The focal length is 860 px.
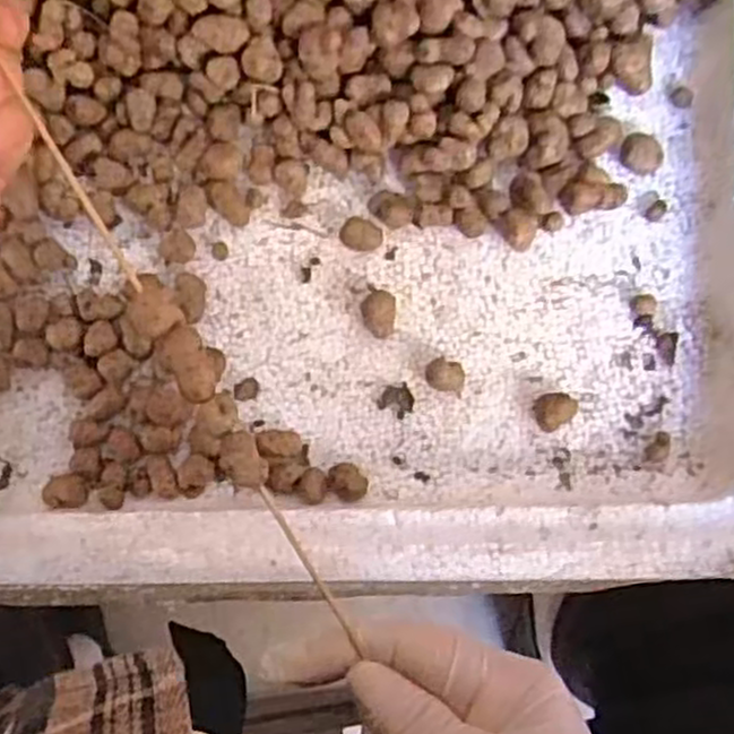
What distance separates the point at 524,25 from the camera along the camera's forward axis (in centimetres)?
37.0

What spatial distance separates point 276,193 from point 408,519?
152mm

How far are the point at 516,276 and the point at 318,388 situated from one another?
0.10 metres

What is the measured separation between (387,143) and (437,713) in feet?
0.74

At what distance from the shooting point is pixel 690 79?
386mm

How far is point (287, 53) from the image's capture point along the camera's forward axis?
1.207 feet

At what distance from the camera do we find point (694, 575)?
1.095ft

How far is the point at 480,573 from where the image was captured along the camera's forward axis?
0.33 m

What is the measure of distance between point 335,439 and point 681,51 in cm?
21.8

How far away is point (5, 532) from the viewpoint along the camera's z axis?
13.66 inches

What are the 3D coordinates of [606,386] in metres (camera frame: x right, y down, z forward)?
(0.100, 0.010, 0.374)

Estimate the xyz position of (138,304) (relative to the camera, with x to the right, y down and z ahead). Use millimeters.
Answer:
(-101, -26, 374)

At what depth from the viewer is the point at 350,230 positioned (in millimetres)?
371

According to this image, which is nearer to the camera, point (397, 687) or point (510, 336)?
point (397, 687)

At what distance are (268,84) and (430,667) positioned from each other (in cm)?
24.1

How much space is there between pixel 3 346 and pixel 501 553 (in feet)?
0.75

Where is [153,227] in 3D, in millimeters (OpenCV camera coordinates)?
(-95, -59, 380)

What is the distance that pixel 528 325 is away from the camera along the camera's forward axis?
0.38 metres

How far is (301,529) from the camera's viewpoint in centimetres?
34.5
